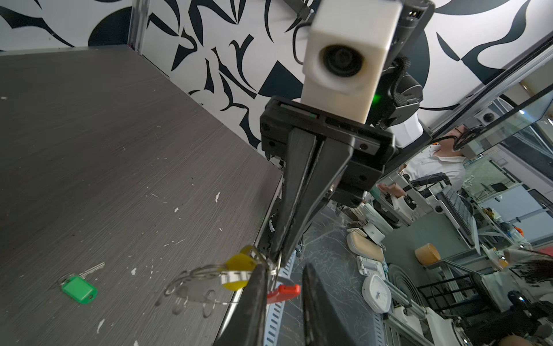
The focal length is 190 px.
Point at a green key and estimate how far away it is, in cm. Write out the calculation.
Position in the image: (79, 289)
Edges: (65, 280), (93, 299)
Size in pixels = √((93 − 65)² + (299 − 280)²) = 34 px
Real size ≈ 5.0 cm
Depth = focal length × real size ÷ size in pixels = 190 × 5.0 ÷ 34 = 27.9 cm
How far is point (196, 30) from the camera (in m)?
0.678
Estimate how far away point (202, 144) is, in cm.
63.4
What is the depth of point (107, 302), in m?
0.314
